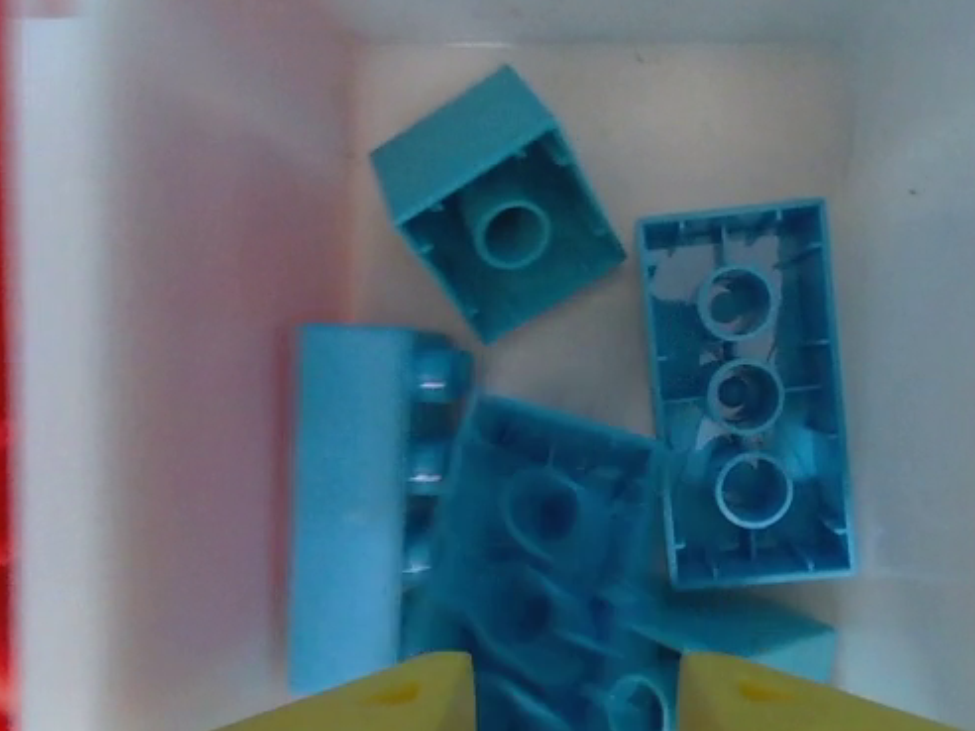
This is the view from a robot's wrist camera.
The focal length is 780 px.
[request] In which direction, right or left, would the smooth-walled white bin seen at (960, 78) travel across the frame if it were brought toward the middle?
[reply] Left
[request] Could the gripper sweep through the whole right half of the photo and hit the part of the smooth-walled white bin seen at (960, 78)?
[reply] Yes
